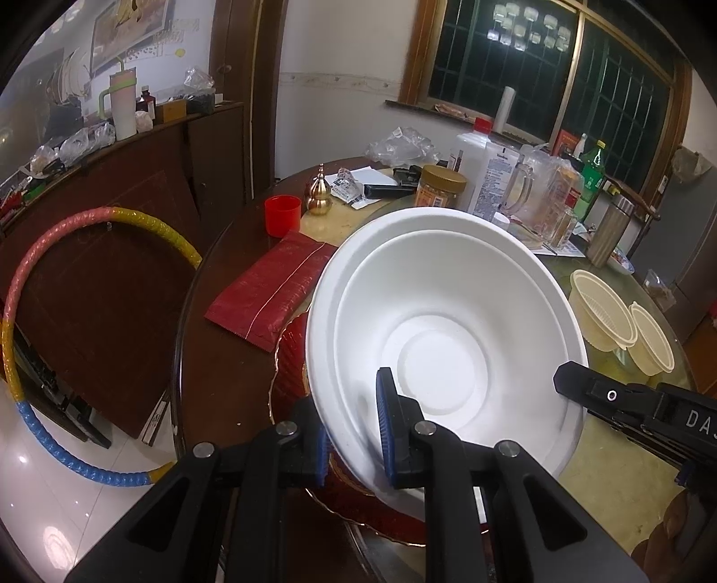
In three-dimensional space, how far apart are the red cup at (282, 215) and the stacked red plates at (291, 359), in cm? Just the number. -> 25.3
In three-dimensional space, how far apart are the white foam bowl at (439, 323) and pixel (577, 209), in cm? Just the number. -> 93.3
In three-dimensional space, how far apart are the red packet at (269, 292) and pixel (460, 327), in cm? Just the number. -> 19.6
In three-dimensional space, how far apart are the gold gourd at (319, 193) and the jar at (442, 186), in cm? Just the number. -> 18.8
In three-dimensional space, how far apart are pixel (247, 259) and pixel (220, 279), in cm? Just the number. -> 4.6
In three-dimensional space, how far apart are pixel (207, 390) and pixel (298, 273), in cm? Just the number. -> 16.0
